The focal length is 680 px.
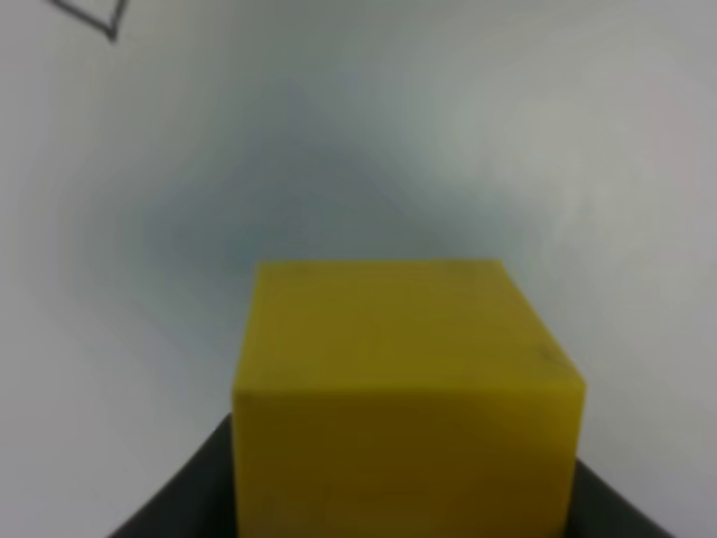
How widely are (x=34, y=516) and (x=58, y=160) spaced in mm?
137

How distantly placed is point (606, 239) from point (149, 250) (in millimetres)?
144

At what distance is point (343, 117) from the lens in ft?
0.669

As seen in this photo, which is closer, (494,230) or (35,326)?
(494,230)

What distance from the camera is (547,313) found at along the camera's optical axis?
0.217 m

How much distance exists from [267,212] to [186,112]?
0.038 metres

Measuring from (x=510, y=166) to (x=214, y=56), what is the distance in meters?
0.093

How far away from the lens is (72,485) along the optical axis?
0.253 meters

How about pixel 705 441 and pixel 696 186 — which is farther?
pixel 705 441

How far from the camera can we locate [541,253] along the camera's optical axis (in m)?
0.212

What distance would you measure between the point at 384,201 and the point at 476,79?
45 mm

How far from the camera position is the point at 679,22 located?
0.189 m

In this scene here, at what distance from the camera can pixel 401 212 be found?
21.1 centimetres

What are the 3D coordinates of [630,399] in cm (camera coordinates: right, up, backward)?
(8.9, -4.4, -22.4)

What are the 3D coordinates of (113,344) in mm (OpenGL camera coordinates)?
(-83, -27, -233)

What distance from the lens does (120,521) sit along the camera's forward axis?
256 millimetres

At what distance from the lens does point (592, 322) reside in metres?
0.217

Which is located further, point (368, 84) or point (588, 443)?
point (588, 443)

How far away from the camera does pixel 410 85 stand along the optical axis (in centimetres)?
20.0

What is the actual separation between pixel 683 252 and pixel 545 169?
50mm

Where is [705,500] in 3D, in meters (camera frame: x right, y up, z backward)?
(0.118, -0.079, -0.232)
